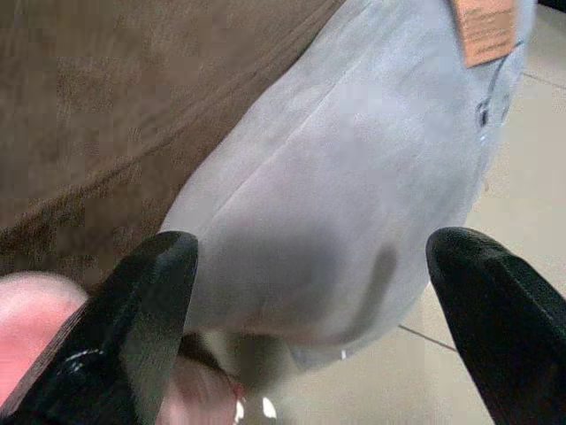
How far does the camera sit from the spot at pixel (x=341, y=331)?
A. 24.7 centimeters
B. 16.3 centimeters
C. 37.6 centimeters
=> B. 16.3 centimeters
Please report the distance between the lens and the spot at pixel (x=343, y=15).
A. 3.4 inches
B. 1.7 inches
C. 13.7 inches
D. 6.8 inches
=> D. 6.8 inches
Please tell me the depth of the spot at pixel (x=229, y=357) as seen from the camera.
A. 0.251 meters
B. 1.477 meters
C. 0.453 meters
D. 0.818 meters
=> C. 0.453 meters
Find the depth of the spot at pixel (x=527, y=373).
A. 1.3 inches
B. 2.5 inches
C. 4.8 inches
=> B. 2.5 inches
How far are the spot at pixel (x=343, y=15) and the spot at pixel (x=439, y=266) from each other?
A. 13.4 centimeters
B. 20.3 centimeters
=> A. 13.4 centimeters
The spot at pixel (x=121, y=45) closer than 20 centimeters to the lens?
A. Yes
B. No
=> A. Yes
